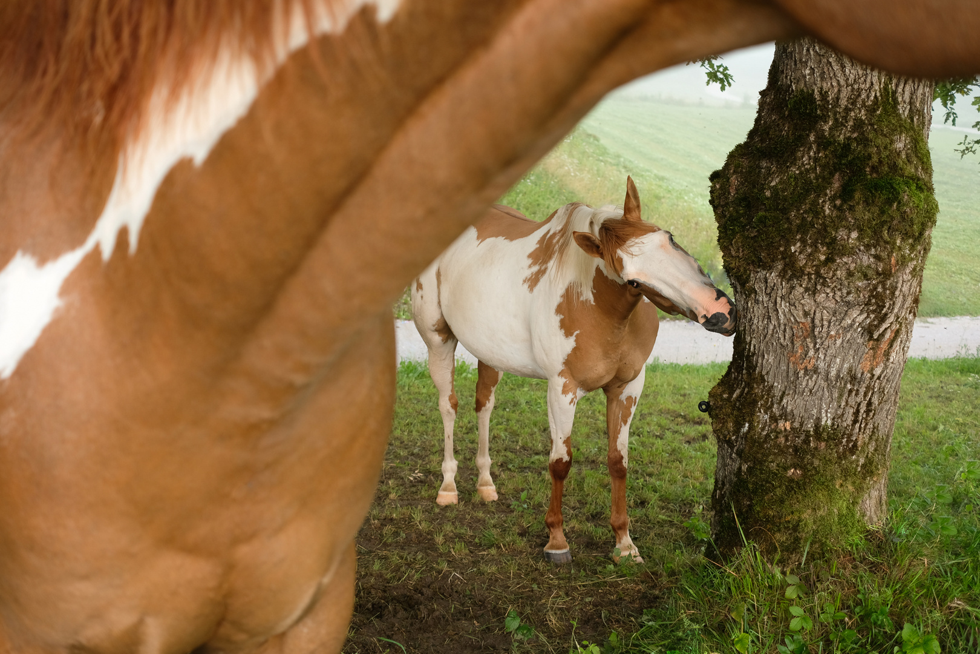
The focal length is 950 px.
How much distance separates the camera from the brown and white horse seen at (559,327)? A rough figure will do. Use a full sentence.
Measured from the camera, the brown and white horse seen at (559,327) is 14 ft away.

